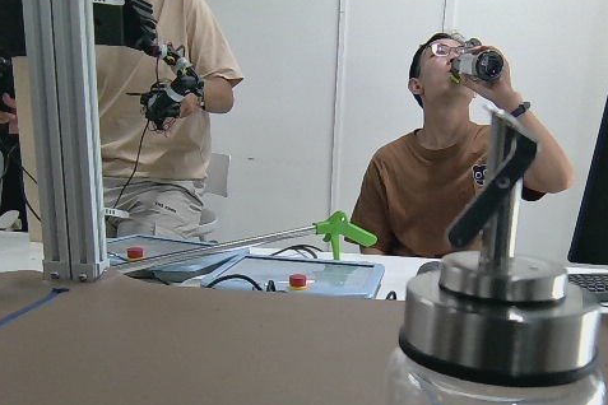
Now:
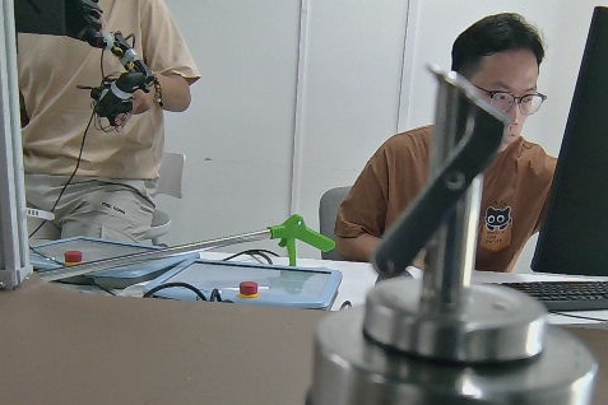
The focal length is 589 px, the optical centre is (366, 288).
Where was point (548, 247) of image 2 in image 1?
[585, 239]
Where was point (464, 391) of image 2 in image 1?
[510, 318]
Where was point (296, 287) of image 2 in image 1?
[340, 280]
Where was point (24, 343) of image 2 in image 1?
[110, 326]
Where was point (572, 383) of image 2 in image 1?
[584, 315]
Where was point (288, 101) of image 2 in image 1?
[328, 101]
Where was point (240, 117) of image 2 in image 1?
[281, 118]
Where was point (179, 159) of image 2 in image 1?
[224, 159]
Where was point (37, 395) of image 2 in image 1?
[129, 369]
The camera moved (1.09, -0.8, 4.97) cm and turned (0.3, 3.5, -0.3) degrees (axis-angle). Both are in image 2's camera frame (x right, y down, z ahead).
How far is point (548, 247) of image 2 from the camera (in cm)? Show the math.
In image 1: (585, 239)
Lens distortion: small
Corrected for the turn = (585, 239) rotated by (-0.3, -3.5, 0.3) degrees = (545, 244)
Shift in x = 545 - 548 = -3 px, too small to triangulate
Estimated depth ~ 75.1 cm
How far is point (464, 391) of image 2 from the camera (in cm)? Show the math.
In image 1: (510, 318)
Lens distortion: small
Corrected for the turn = (510, 318) rotated by (-0.3, -3.5, 0.3) degrees = (472, 321)
Shift in y = 321 - 391 = -70 px
Pixels from centre = 321 - 288 = 33 px
Depth = (focal length * move down - pixels from centre * move ahead) / shift = (589 * (-0.8) - 33 * 4.97) / (-70) = (-471.2 - 164.01) / (-70) = -635.21 / (-70) = 9.1 cm
